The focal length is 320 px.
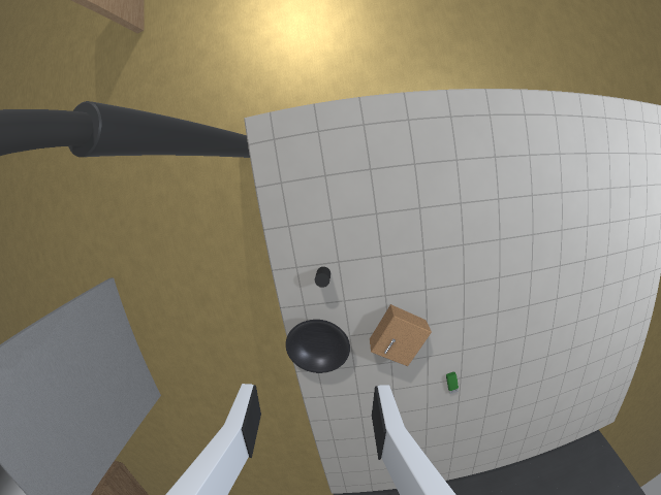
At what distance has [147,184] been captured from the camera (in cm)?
129.3

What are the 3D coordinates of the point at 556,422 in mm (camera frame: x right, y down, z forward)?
(483, 374, 480)

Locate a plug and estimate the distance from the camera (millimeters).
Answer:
[452,382], 444 millimeters

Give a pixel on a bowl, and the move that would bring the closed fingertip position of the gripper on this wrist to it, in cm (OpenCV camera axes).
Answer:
(317,345), offset (-1.2, 7.0, 30.6)

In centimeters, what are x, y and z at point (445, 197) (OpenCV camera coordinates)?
(14.7, -6.4, 38.2)

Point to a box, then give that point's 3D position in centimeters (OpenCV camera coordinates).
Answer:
[403, 333], at (9.5, 11.2, 39.4)

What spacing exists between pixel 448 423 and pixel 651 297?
19.55 inches

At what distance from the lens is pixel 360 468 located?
1.710ft

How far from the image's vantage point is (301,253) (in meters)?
0.41

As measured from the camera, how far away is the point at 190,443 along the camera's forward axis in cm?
174.0

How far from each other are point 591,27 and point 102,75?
255.2 centimetres

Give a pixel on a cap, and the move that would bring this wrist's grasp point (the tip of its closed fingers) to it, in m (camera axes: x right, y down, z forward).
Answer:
[322, 276], offset (-0.003, -0.036, 0.253)

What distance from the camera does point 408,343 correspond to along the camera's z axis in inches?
15.66

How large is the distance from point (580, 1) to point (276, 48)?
5.332 ft

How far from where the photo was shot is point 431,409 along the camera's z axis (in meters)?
0.47

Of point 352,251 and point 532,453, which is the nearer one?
point 352,251

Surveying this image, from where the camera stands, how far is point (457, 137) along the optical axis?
0.36 m

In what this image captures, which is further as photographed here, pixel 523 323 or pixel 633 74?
pixel 633 74

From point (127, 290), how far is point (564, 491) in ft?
6.43

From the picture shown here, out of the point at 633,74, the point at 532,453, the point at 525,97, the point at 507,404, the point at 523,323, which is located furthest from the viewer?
the point at 633,74

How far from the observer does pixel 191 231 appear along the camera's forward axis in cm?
134.1
